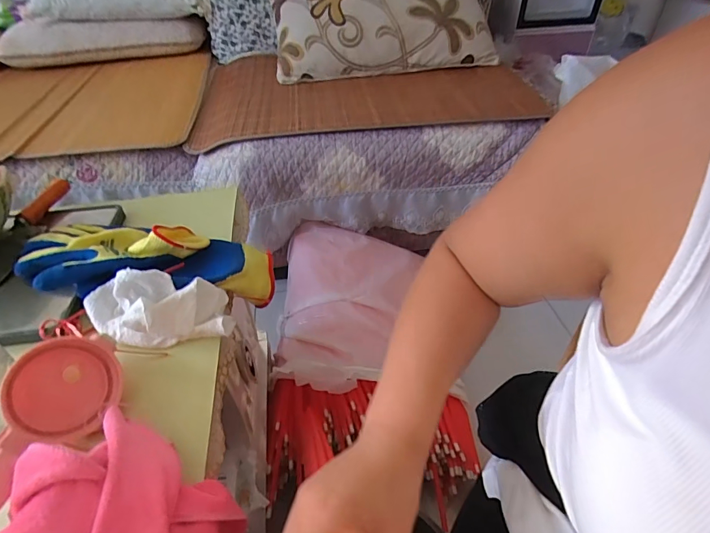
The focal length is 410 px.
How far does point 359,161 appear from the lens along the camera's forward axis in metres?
0.926

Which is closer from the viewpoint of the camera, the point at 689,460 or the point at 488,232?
the point at 689,460

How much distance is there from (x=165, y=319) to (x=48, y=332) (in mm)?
138

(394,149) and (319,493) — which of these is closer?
(319,493)

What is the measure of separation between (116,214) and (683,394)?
2.198 feet

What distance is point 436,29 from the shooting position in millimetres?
1228

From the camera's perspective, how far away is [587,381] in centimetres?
25.4

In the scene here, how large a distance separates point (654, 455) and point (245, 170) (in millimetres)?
873

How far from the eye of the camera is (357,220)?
1.053 meters

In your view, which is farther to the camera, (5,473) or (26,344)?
(26,344)

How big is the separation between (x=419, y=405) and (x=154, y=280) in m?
0.305

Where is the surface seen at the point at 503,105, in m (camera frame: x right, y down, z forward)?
(0.396, -0.429, 1.098)

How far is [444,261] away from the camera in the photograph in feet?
1.244

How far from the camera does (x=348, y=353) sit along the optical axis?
767mm

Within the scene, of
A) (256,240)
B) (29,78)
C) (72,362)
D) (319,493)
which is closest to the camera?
(319,493)

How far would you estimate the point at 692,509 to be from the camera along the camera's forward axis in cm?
18.3

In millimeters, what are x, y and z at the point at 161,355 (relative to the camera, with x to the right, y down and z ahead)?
(-202, 93, 424)

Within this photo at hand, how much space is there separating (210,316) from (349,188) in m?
0.592

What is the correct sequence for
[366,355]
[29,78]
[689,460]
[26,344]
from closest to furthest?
[689,460]
[26,344]
[366,355]
[29,78]

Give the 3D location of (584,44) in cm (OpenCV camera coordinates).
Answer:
(90.5, -87.6, 162.9)

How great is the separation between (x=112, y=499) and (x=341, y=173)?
78.1cm

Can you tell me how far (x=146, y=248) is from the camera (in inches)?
19.10

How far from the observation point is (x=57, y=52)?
4.305 feet
